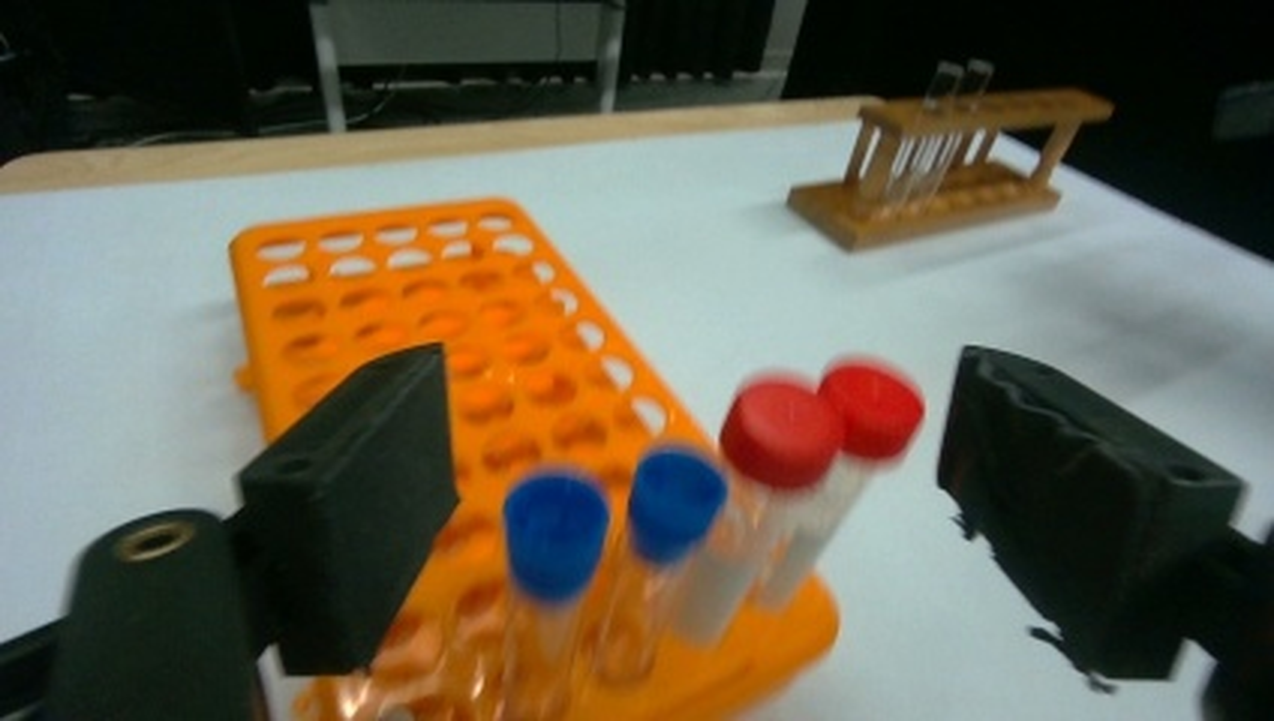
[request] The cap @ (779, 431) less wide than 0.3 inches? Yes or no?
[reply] No.
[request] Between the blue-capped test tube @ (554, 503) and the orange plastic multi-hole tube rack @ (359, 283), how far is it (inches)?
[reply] 7
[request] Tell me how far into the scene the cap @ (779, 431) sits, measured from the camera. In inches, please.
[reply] 4
